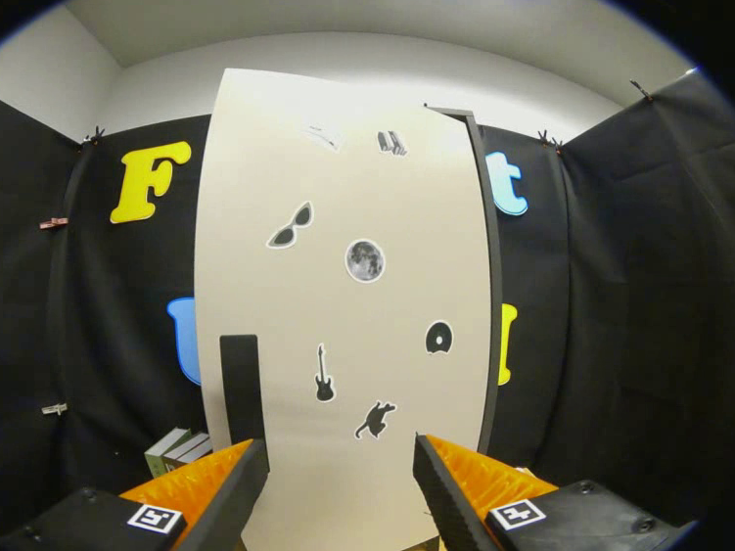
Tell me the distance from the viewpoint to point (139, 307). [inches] 27.0
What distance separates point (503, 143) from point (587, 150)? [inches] 12.6
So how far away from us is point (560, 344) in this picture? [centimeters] 89.1
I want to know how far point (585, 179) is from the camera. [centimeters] 87.8
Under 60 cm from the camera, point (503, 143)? No.
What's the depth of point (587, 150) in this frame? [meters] 0.838
